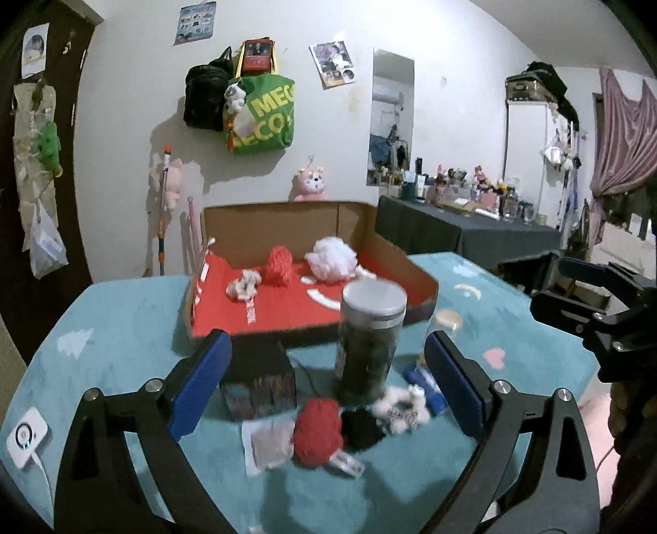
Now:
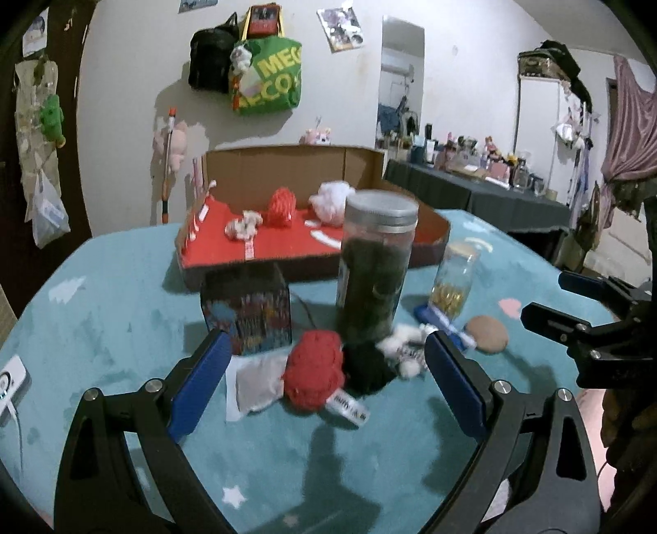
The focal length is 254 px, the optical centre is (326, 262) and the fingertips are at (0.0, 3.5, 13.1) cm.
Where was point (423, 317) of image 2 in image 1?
[412, 378]
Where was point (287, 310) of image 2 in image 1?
[292, 385]
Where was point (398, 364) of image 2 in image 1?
[388, 424]
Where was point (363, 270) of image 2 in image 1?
[357, 355]
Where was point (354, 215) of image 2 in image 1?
[351, 314]
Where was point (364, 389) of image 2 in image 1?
[360, 447]
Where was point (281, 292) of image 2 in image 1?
[287, 373]
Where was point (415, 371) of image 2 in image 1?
[403, 427]
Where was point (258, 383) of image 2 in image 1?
[272, 445]
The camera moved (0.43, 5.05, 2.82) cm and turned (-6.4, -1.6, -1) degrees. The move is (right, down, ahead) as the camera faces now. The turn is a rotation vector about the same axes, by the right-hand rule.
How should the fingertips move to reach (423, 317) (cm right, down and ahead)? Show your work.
In image 1: (412, 378)
Lens distortion: too large to triangulate
Depth by eye ≈ 24.7 cm
Right of the camera ≈ 10.2 cm
Down from the camera ≈ 5.8 cm
From the fingertips = (right, down, depth) - fingertips = (10.2, 5.8, 24.7) - (0.0, 3.5, 13.1) = (10.2, 2.3, 11.6) cm
Is that point where the fingertips would close? no
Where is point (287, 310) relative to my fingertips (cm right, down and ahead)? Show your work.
In image 1: (292, 385)
Lens distortion: too large to triangulate
Depth by eye ≈ 19.6 cm
Right of the camera = (x - centre x) · depth / focal length = (287 - 326) · 19.6 / 254 = -3.0 cm
Down from the camera = (y - centre y) · depth / focal length = (310 - 262) · 19.6 / 254 = 3.7 cm
From the fingertips = (right, down, depth) - fingertips = (-3.0, 3.7, 19.6) - (0.0, 3.5, 13.1) = (-3.0, 0.2, 6.5) cm
Is that point where the fingertips would close? no
